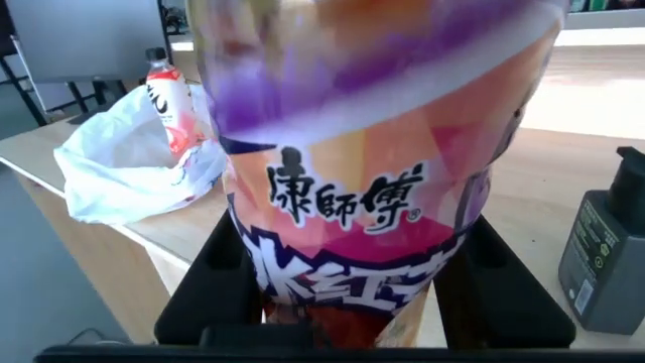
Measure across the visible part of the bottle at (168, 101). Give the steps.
True size ≈ 6.1 cm
Edges: (154, 107), (189, 93)
Size in the image = sqrt((189 - 154)^2 + (107 - 93)^2) = 38 px
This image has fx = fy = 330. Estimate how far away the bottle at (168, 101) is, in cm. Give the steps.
Depth = focal length * true size / size in the image = 330 * 6.1 / 38 = 53.0 cm
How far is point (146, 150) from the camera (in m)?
0.61
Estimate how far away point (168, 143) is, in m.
0.63
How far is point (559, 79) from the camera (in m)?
0.50
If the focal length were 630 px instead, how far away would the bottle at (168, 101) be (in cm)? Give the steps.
Depth = focal length * true size / size in the image = 630 * 6.1 / 38 = 101.1 cm
